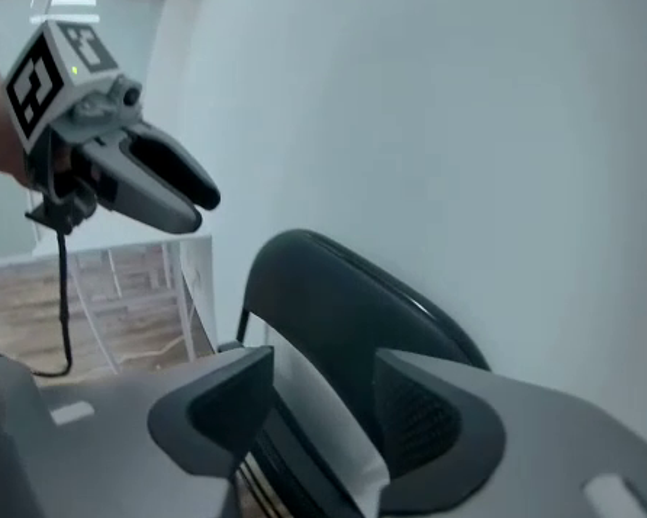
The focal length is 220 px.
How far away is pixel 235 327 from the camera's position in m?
0.71

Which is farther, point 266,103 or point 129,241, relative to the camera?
point 129,241

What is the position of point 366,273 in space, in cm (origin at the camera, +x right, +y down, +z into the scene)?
(4.5, 1.6, 23.0)

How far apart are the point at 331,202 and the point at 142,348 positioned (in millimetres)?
1420

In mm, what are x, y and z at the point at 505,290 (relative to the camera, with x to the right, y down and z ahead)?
(157, 31, 158)

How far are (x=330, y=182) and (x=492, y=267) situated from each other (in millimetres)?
221

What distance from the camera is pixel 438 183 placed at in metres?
0.19

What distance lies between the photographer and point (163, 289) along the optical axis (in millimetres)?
759

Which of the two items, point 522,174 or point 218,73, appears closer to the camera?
point 522,174

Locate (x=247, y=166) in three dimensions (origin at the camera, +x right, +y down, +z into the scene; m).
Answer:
(-0.174, -0.209, 0.456)

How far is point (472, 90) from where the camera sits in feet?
0.46

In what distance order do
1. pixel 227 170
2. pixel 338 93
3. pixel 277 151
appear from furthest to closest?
pixel 227 170, pixel 277 151, pixel 338 93

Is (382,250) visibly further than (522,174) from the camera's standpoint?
Yes

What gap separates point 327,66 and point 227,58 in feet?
1.73

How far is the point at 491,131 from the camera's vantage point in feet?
0.46

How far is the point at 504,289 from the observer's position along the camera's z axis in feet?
0.52

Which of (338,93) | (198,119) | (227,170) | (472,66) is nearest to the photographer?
(472,66)

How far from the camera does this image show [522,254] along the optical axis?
14.4cm

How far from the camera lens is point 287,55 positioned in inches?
11.75

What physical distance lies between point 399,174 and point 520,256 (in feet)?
0.46

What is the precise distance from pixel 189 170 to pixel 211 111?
0.66 m

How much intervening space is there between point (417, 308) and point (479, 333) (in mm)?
68

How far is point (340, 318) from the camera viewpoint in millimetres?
257
